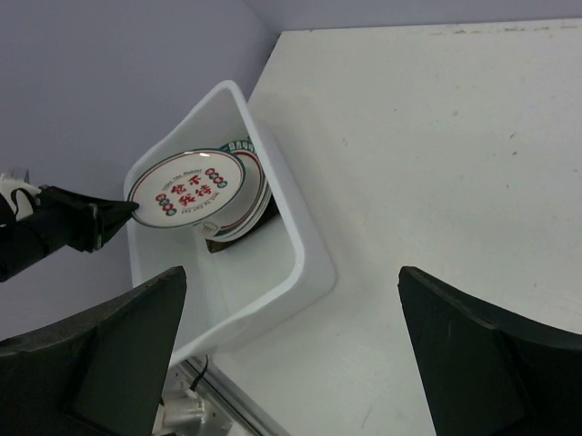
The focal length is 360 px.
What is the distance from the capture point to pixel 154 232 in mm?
676

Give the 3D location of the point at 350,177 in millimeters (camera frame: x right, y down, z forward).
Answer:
(92, -72, 596)

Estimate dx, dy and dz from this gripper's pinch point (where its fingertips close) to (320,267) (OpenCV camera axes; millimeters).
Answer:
(36, 41, 345)

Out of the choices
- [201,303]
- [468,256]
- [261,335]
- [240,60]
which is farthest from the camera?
[240,60]

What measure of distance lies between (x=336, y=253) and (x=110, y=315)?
48.7cm

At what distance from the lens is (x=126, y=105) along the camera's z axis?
2.228 ft

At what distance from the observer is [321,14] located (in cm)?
71.8

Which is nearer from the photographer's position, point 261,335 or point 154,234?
point 261,335

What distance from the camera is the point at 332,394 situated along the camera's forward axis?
500 millimetres

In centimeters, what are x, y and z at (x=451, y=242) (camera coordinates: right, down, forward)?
(20.8, 2.9, 47.4)

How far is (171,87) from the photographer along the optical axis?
0.729m

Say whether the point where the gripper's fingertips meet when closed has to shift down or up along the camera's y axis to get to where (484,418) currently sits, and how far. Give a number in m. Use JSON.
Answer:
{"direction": "down", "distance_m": 0.024}

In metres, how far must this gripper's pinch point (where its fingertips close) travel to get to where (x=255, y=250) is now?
0.509

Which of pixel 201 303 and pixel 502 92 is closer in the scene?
pixel 502 92

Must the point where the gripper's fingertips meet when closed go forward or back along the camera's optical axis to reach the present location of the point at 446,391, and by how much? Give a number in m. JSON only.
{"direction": "back", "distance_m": 0.045}

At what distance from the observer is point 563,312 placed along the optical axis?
1.269ft

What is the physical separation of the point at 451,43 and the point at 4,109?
0.717m

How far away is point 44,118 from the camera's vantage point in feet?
1.943

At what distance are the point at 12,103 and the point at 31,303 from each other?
36.2 centimetres

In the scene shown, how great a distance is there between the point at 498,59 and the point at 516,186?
205 mm

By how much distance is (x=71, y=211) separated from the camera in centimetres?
47.9

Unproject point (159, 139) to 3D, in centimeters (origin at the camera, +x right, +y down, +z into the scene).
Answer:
(-28.4, -17.0, 74.4)

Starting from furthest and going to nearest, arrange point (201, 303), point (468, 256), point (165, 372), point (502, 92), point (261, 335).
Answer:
point (201, 303) → point (261, 335) → point (502, 92) → point (468, 256) → point (165, 372)

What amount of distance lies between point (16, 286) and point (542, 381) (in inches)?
31.50

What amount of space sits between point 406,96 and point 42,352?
24.10 inches

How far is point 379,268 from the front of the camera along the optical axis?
520mm

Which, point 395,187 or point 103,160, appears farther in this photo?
point 103,160
